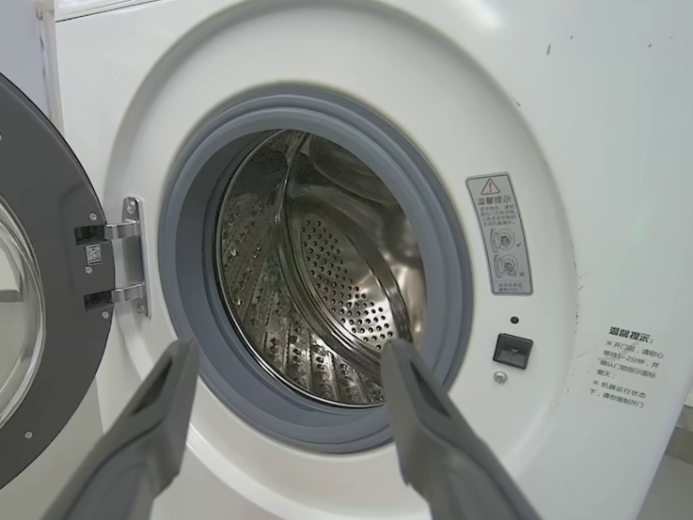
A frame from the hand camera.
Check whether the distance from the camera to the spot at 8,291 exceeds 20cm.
yes
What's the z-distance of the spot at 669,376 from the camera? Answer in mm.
287mm
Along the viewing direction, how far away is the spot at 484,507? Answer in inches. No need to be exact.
3in
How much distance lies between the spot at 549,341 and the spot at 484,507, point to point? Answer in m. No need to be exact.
0.29m
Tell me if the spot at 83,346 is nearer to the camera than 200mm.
no
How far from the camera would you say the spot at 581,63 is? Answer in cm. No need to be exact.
28cm
